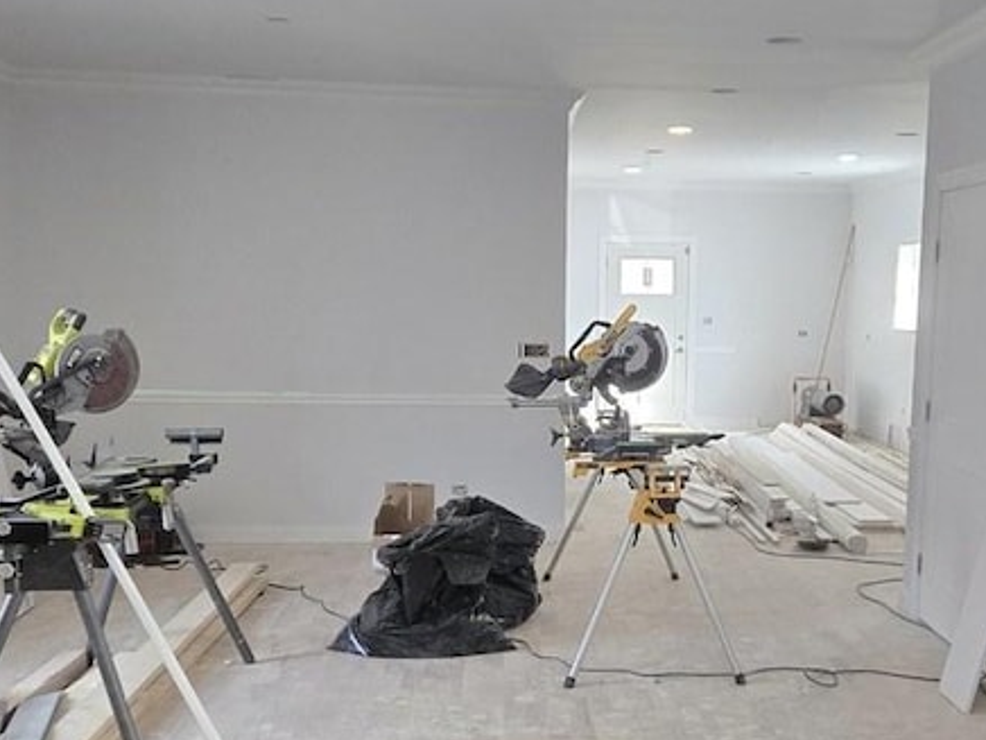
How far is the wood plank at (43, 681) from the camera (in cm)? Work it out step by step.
Opposite edges: (7, 708), (89, 651)
True span ≈ 34.5 cm
Span in pixels = √((89 - 7)² + (708 - 651)²) = 100 px
Focal length ≈ 1240 px
Distance from the camera = focal length × true span / span in pixels = 1240 × 34.5 / 100 = 427.8 cm
